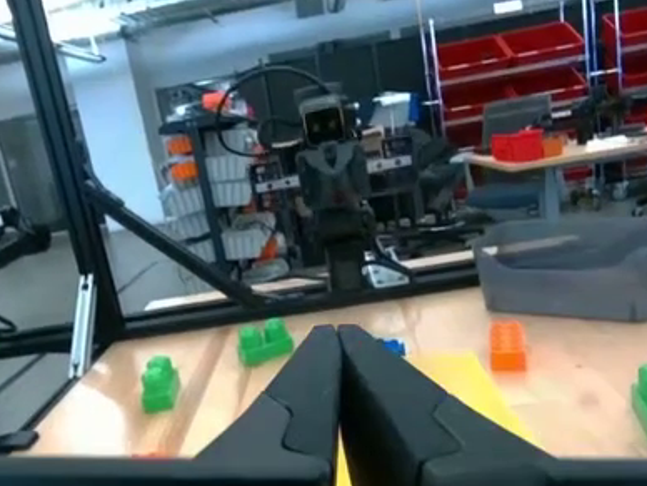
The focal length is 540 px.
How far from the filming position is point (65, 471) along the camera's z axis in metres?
0.033

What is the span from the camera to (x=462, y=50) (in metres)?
3.790

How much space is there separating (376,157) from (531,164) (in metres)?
1.941

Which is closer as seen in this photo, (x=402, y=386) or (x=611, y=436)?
(x=402, y=386)

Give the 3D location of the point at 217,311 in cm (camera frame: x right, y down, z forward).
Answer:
(-15.6, 10.0, 77.7)

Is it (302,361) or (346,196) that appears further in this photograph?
(346,196)

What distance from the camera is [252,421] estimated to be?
0.214 feet

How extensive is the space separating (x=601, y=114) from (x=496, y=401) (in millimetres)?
2649

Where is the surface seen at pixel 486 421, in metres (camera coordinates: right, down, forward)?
(0.020, 0.022, 0.068)

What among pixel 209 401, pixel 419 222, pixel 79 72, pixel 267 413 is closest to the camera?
pixel 267 413

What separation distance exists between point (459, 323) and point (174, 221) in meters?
2.343

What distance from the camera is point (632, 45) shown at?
12.213ft

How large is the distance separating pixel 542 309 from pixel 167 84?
4974 millimetres

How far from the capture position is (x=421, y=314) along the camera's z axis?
686 mm

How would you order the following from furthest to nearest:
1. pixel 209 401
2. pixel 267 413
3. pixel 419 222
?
pixel 419 222 > pixel 209 401 > pixel 267 413

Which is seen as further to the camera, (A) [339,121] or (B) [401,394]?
(A) [339,121]

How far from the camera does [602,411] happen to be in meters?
0.433

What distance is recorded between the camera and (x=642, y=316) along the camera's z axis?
0.564 meters

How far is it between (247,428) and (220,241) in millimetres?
2705

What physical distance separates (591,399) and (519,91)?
12.188 feet

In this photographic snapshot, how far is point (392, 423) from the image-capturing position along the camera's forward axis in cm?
6.8

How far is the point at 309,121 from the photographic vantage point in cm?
61.4

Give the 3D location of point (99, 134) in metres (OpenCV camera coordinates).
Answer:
(-2.161, -1.043, 5.040)
